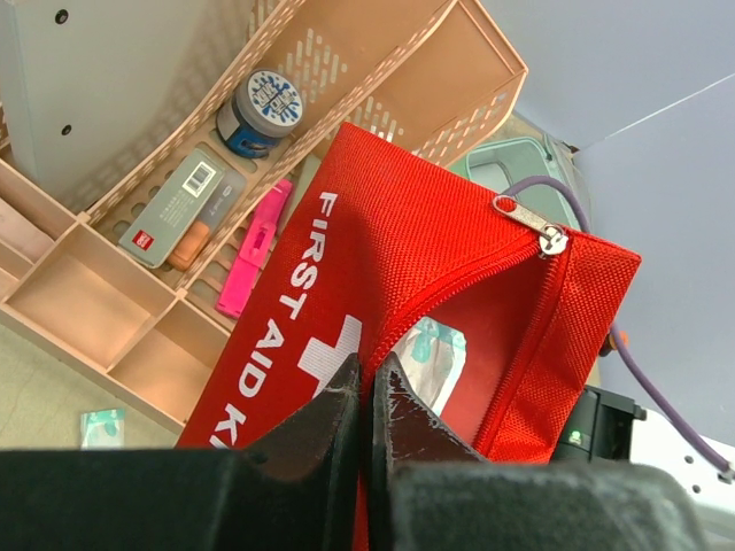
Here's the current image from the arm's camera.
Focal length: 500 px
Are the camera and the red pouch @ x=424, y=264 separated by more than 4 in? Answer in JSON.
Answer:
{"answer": true}
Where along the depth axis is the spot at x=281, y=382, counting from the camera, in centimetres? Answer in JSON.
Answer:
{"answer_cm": 16.8}
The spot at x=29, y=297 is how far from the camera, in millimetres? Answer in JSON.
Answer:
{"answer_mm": 362}
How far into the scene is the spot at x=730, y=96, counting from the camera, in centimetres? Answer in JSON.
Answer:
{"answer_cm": 84.0}
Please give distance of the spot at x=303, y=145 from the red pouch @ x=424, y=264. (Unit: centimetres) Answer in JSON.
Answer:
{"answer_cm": 32.2}
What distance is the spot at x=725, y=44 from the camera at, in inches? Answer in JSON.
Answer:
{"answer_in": 31.1}
